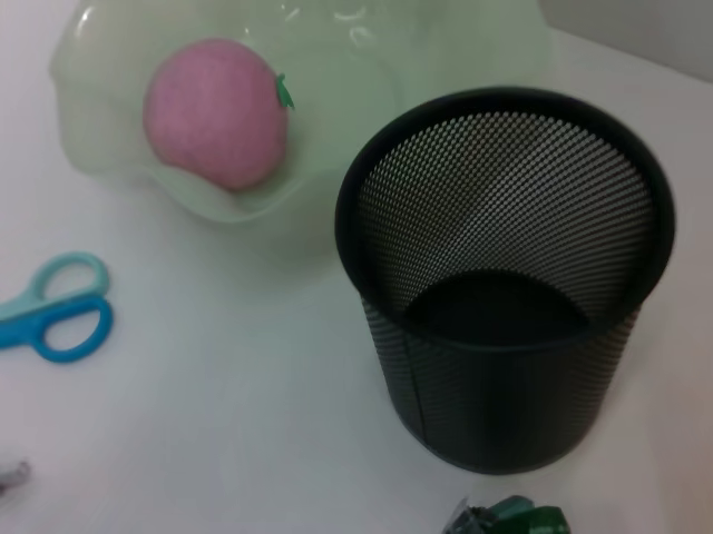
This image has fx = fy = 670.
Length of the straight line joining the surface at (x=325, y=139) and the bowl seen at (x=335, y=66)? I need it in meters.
roughly 0.050 m
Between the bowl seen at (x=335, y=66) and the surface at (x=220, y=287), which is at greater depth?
the bowl seen at (x=335, y=66)
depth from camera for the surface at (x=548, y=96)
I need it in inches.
roughly 7.4 in
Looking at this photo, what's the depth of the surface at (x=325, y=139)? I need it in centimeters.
roughly 32.9 cm
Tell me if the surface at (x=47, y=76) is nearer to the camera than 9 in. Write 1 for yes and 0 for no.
0
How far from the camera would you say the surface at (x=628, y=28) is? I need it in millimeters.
roughly 329 mm
